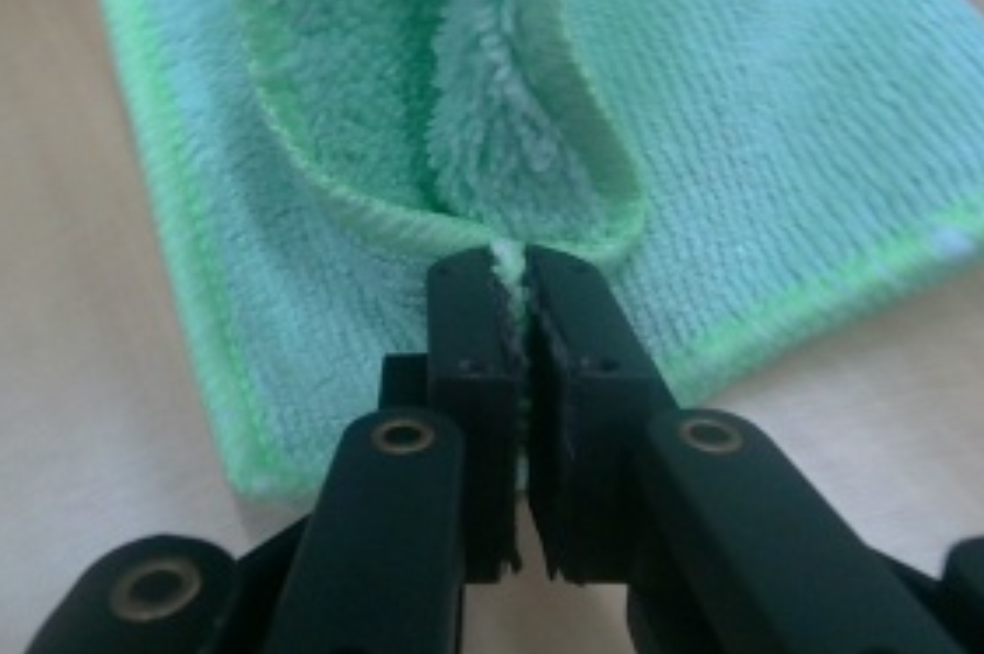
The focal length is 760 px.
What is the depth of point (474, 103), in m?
0.103
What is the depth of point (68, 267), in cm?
14.3
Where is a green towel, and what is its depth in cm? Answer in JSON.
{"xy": [604, 54], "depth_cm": 12.0}
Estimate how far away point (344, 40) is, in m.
0.108
